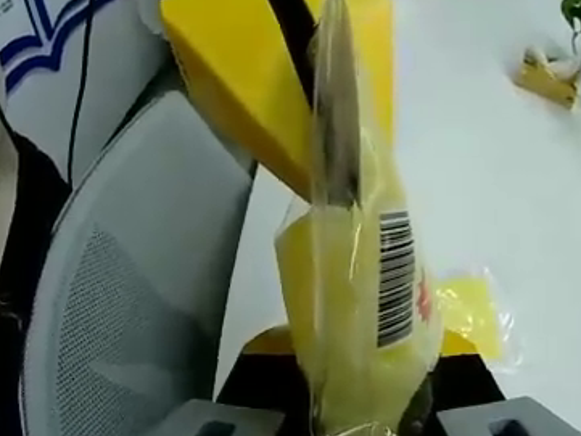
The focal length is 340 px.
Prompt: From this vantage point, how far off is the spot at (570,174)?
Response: 39 cm

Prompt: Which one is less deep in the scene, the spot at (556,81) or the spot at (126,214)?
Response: The spot at (126,214)

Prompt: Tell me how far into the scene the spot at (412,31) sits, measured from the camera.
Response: 67 cm

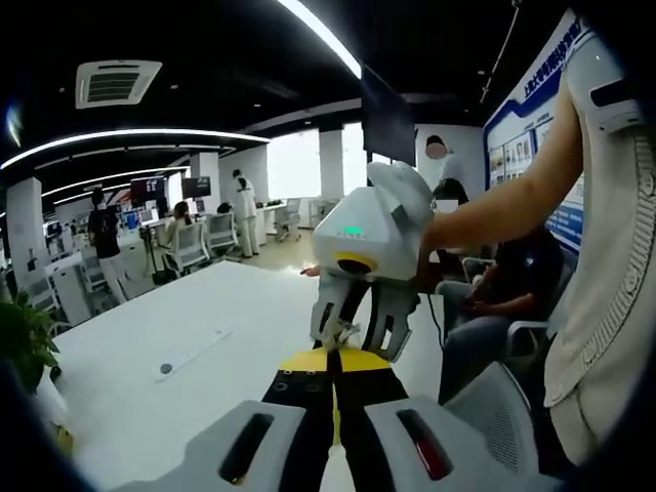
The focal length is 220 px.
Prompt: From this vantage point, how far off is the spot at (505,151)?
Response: 225 cm

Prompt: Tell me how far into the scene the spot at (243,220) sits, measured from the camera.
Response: 346 cm

